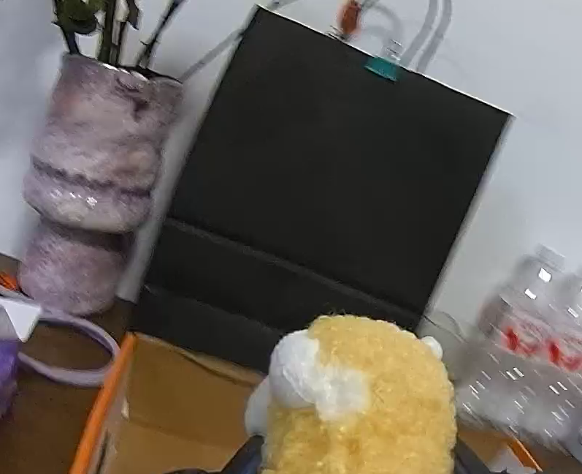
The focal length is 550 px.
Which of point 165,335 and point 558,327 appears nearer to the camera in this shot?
point 165,335

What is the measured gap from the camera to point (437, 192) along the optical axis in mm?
462

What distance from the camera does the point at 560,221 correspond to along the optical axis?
575 millimetres

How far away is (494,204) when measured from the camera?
574 millimetres

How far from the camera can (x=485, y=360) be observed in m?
0.563

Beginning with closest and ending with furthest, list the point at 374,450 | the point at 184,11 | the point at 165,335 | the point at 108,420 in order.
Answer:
the point at 374,450 < the point at 108,420 < the point at 165,335 < the point at 184,11

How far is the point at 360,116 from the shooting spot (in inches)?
18.20

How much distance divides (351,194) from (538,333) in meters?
0.269

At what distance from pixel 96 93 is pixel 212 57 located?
5.78 inches

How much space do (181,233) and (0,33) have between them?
0.360 m

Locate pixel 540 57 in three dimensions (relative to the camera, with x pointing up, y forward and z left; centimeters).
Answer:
(20.7, 53.6, -26.6)

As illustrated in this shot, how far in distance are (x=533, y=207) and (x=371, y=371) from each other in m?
0.520

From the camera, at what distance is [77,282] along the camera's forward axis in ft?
1.619

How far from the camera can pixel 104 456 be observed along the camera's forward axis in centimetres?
29.9

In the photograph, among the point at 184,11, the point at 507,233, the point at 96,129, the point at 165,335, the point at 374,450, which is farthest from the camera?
the point at 507,233

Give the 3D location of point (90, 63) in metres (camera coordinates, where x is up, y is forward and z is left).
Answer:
(0.151, 0.430, 0.173)

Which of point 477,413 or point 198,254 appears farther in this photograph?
point 477,413

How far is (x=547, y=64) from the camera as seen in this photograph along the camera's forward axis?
1.759 feet

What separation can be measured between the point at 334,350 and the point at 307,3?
474 millimetres

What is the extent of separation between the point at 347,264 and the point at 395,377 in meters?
0.355

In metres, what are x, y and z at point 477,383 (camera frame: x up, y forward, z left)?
(-0.163, 0.574, -0.210)

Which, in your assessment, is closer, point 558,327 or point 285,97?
point 285,97

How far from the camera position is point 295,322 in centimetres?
48.8
